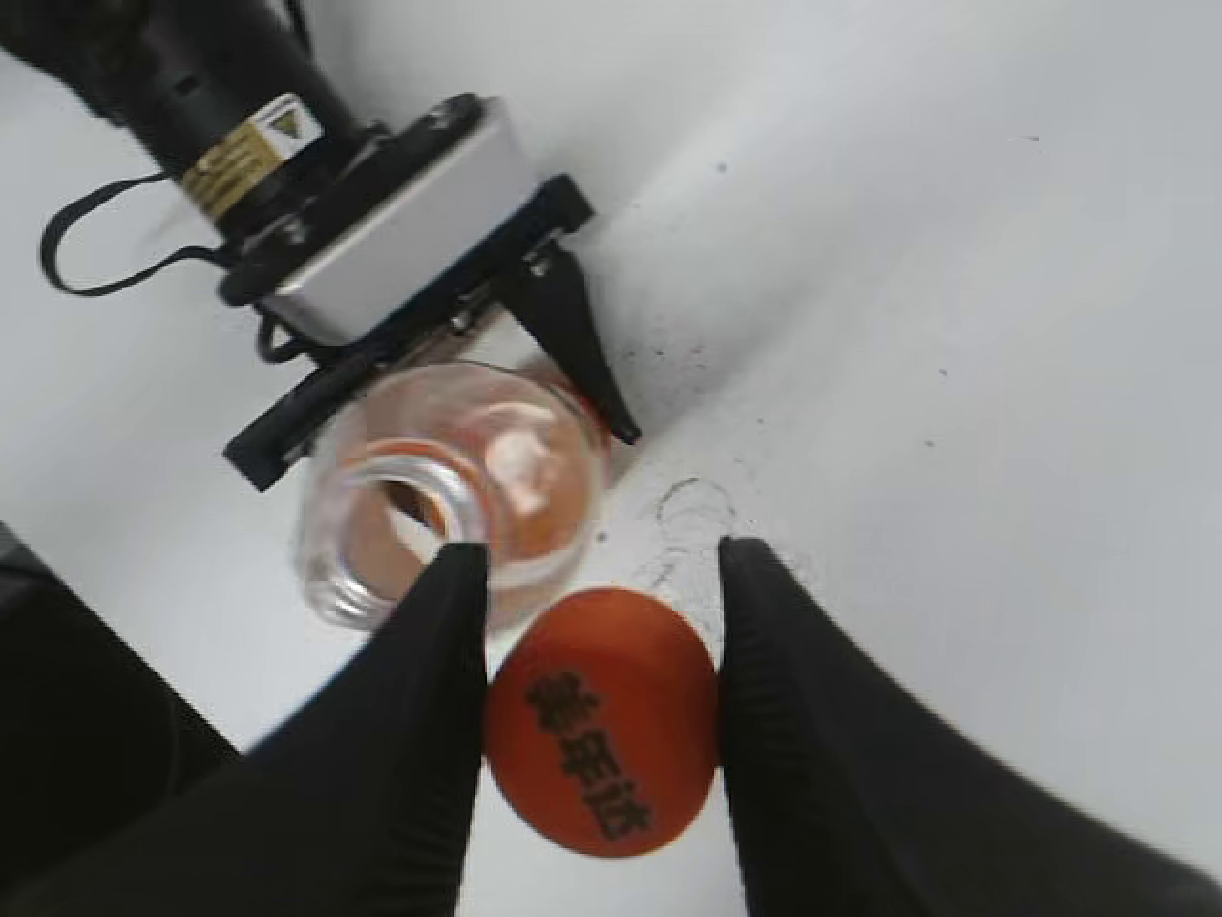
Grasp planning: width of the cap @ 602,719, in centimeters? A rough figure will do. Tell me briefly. A grasp on the cap @ 602,719 requires a jaw opening of about 3 centimeters.
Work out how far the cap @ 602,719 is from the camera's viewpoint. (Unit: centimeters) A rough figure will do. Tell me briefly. Along the camera's viewing axis, the cap @ 602,719 is 10 centimeters out.
